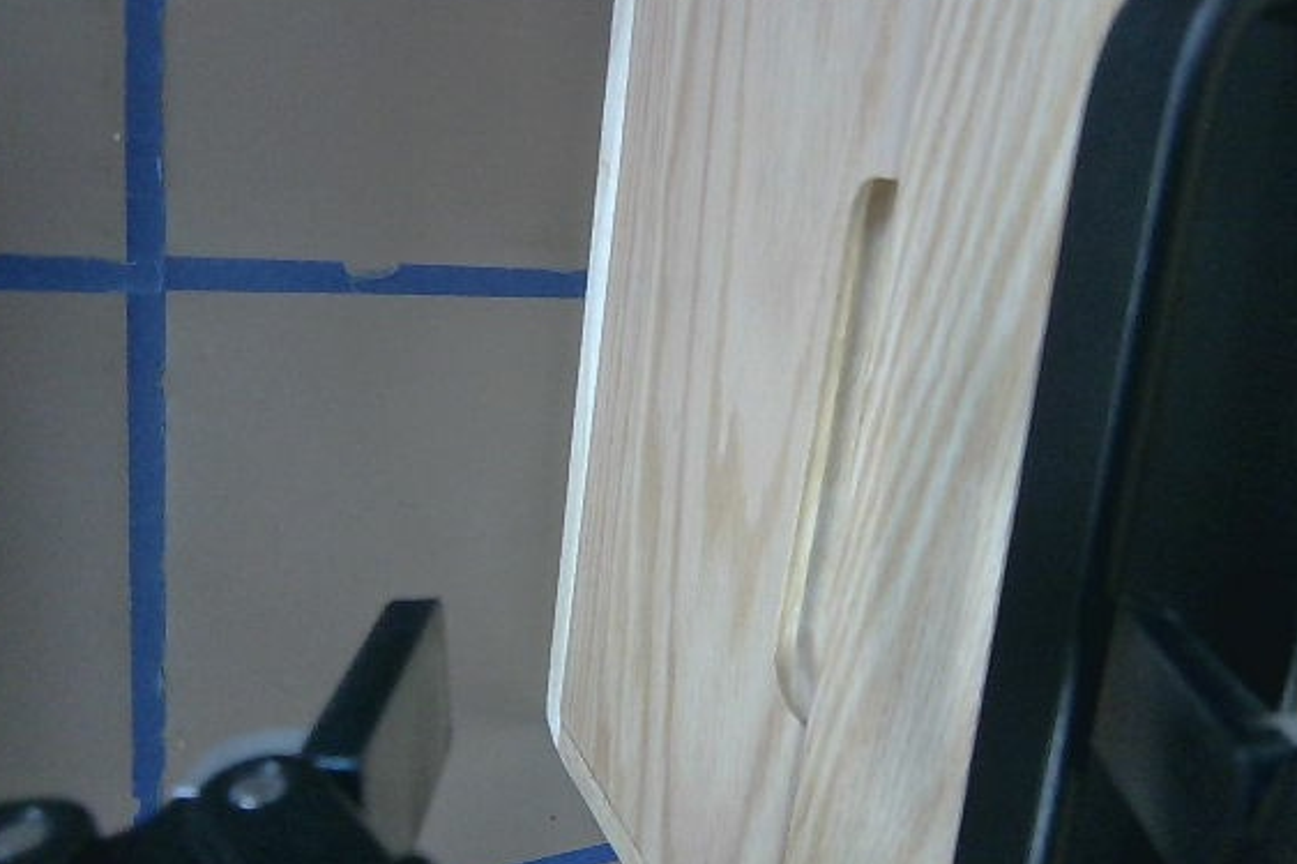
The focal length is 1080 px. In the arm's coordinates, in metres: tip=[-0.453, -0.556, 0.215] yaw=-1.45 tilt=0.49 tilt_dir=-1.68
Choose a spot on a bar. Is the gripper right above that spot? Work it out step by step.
Bar: at (1111, 395)
Spot straight below the gripper: (426, 308)
Error right in the picture ≈ 0.025 m
Error up in the picture ≈ 0.042 m (as if seen from straight overhead; perspective puts the point's pixel below the landing spot)
Picture right, in the arm's axes = (cos(yaw), sin(yaw)) = (cos(-1.45), sin(-1.45)) = (0.121, -0.993)
Picture up, in the arm's axes = (-sin(yaw), cos(yaw)) = (0.993, 0.121)
Move = error right * picture right + error up * picture up = 0.025 * (0.121, -0.993) + 0.042 * (0.993, 0.121) = (0.045, -0.020) m
New position = tip + move = (-0.453, -0.556) + (0.045, -0.020) = (-0.408, -0.576) m
Length of the move = sqrt(0.045^2 + (-0.020)^2) = 0.049 m
Lined up (within 0.02 m)? 0.049 >= 0.02, so no
